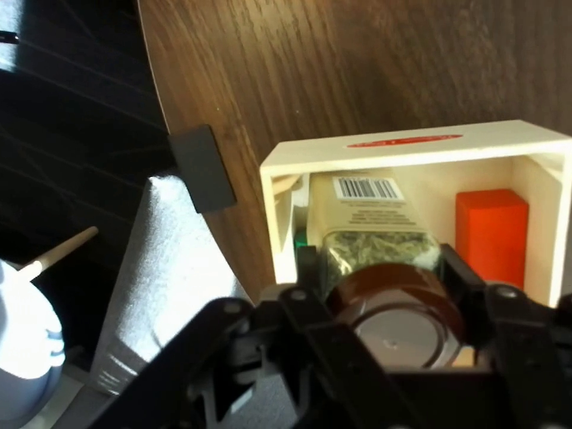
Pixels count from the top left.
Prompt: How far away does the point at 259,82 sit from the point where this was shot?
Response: 24 centimetres

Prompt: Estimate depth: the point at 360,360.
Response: 9 centimetres

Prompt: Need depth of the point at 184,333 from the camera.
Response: 11 centimetres

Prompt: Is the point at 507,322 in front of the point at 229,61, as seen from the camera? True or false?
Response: true

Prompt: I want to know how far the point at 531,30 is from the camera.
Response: 21 centimetres

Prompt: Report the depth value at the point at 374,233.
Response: 15 centimetres

